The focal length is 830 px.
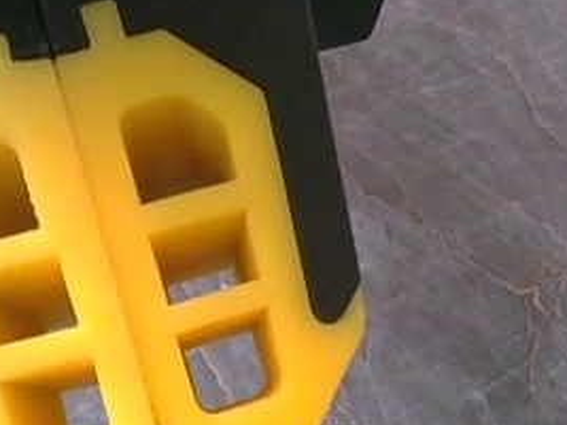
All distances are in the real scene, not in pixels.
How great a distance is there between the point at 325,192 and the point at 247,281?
0.61 inches

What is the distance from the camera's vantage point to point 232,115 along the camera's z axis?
0.089m

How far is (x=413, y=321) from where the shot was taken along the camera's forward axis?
1.057ft

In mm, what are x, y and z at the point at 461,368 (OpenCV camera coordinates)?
(66, 58, 307)

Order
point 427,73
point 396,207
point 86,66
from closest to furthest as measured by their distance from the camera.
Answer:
point 86,66
point 396,207
point 427,73

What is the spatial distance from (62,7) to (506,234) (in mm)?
289

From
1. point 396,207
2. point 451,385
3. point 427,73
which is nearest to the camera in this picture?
point 451,385

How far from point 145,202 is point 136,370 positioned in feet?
0.065

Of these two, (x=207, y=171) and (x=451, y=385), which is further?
(x=451, y=385)

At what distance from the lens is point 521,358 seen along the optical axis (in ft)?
1.013

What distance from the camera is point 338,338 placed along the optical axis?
9.4 cm

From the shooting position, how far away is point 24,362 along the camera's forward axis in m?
0.086

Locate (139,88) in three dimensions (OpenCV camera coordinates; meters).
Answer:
(-0.015, -0.013, 0.087)

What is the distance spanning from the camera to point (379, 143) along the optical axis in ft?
1.275

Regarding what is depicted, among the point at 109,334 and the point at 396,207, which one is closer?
the point at 109,334

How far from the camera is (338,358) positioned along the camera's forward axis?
0.094 metres

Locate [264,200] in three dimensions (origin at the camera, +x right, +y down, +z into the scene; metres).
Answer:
(-0.002, -0.001, 0.091)

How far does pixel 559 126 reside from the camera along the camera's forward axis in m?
0.390

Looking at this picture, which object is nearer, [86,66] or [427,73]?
[86,66]

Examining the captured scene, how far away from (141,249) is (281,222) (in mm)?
16

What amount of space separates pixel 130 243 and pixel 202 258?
1.2cm

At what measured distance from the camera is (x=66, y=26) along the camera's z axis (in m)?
0.086

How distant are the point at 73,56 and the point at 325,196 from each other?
30 millimetres
